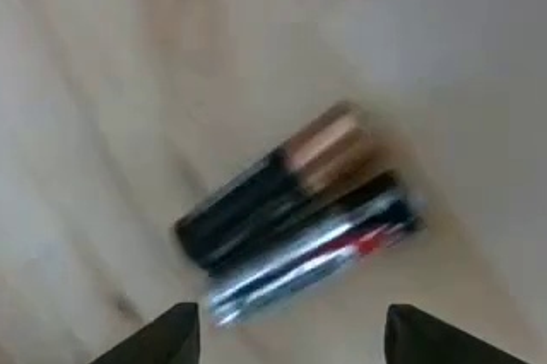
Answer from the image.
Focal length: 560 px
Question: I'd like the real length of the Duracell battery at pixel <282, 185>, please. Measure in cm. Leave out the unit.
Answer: 4.6

